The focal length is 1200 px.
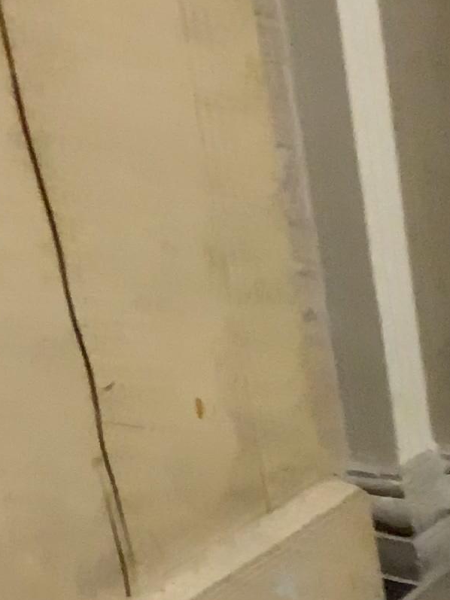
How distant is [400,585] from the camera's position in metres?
2.96

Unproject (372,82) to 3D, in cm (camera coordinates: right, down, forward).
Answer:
(36, -53, 297)

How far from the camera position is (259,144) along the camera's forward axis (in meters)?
2.52

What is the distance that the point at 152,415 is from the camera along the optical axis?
7.63 feet

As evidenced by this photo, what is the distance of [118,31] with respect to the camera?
7.36ft

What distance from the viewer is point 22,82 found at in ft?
6.82

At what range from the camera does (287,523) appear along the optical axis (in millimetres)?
2560

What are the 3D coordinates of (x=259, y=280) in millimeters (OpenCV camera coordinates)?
(73, -41, 2535)

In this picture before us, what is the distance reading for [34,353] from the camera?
2106mm

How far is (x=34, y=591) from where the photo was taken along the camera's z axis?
2.12 metres

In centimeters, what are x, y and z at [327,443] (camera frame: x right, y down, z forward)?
(24, 33, 277)

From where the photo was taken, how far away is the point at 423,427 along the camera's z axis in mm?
3136
